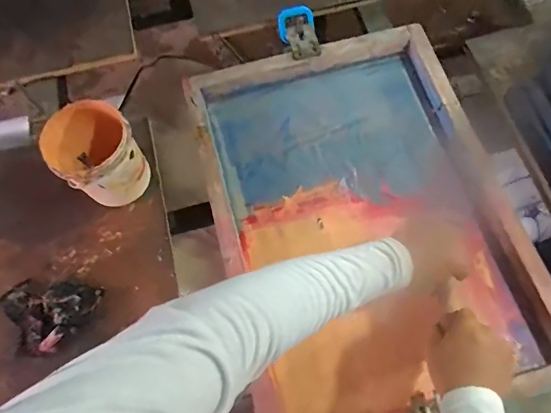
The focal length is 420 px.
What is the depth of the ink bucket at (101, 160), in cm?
65.9
